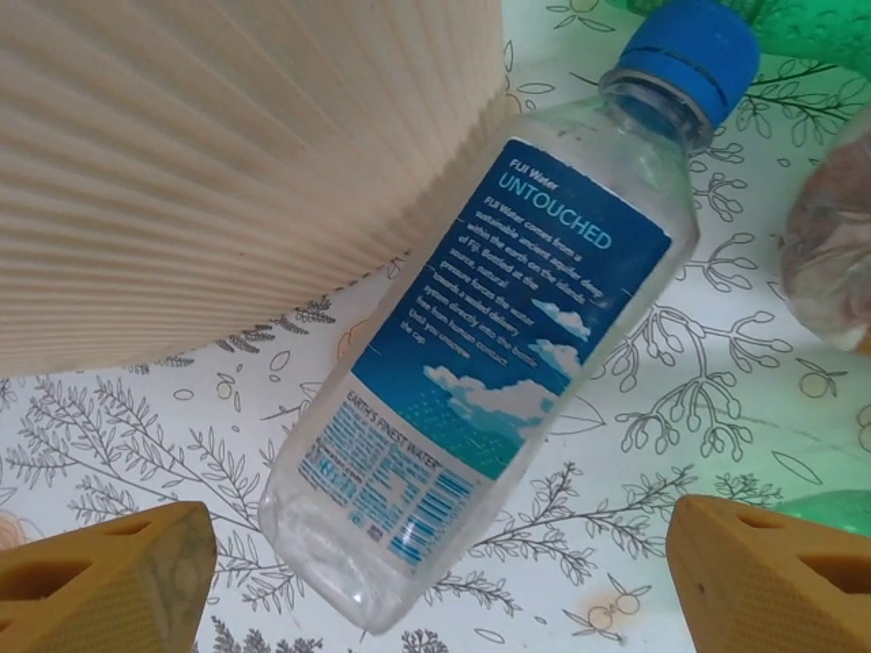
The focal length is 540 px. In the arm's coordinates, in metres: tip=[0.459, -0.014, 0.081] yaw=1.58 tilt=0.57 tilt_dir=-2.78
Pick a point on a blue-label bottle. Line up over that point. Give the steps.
Blue-label bottle: pixel (477, 367)
Where the gripper would land: (460, 501)
Offset right in the picture ≈ 0.004 m
Offset up in the picture ≈ 0.028 m
Picture right, in the arm's axes = (cos(yaw), sin(yaw)) = (cos(1.58), sin(1.58)) = (-0.009, 1.000)
Picture up, in the arm's axes = (-sin(yaw), cos(yaw)) = (-1.000, -0.009)
Move = offset right * picture right + offset up * picture up = 0.004 * (-0.009, 1.000) + 0.028 * (-1.000, -0.009) = (-0.028, 0.004) m
New position = tip + move = (0.459, -0.014) + (-0.028, 0.004) = (0.431, -0.010) m
Length of the move = sqrt((-0.028)^2 + 0.004^2) = 0.028 m
Lined up already (within 0.02 m)? 0.028 >= 0.02, so no
